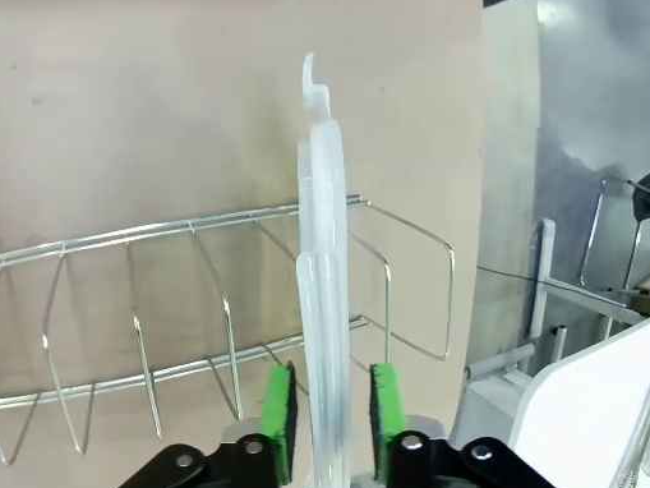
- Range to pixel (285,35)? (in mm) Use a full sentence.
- The z-distance from the camera to pixel (285,35) is 258 mm.
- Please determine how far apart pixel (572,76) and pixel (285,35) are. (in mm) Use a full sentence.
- The actual distance between pixel (572,76) and pixel (285,35) is close to 1740 mm.
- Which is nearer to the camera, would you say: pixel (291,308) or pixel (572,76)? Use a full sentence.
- Looking at pixel (291,308) and pixel (572,76), the camera sits closer to pixel (291,308).
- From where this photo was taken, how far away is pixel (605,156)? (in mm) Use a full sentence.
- In camera coordinates, pixel (605,156) has a depth of 1748 mm.
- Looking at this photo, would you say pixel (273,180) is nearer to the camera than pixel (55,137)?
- No.
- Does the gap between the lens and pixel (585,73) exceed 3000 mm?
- No.
